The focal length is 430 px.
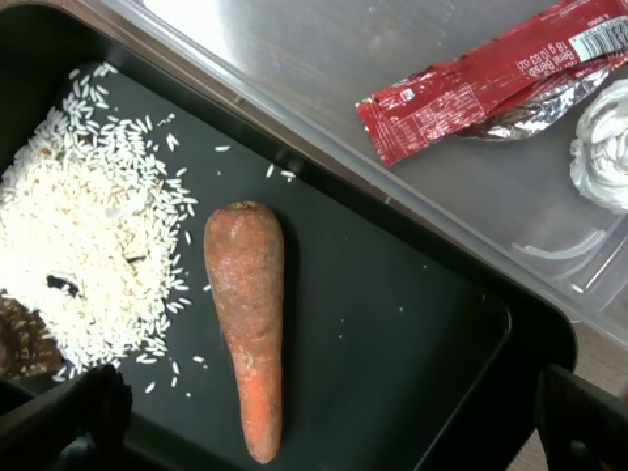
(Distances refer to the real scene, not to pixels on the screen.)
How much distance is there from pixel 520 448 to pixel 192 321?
16.0 centimetres

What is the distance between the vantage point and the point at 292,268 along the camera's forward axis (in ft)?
0.689

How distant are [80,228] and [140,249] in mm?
30

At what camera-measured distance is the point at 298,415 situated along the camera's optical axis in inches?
8.68

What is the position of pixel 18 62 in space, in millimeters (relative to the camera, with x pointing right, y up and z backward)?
(-121, 71, -178)

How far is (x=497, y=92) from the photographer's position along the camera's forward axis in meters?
0.172

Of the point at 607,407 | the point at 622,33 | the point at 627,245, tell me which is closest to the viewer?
the point at 607,407

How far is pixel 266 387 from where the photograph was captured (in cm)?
19.8

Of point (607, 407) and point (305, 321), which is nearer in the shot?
point (607, 407)

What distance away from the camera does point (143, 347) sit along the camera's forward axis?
8.52 inches

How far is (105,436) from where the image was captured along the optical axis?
8.8 cm

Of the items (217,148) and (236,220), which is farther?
(217,148)

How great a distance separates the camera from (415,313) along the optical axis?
8.32 inches

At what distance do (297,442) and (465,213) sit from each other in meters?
0.146

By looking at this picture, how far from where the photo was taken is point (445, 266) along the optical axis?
0.207 metres

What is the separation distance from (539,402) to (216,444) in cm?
18.2

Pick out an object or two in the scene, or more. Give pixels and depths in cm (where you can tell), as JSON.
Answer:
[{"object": "red wrapper", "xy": [501, 77], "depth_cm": 17.2}, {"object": "carrot", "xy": [245, 327], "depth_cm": 18.5}, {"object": "black tray", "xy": [436, 339], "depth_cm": 21.3}, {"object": "clear bin", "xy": [344, 39]}]

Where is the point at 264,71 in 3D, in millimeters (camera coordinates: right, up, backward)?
(-23, 76, -198)
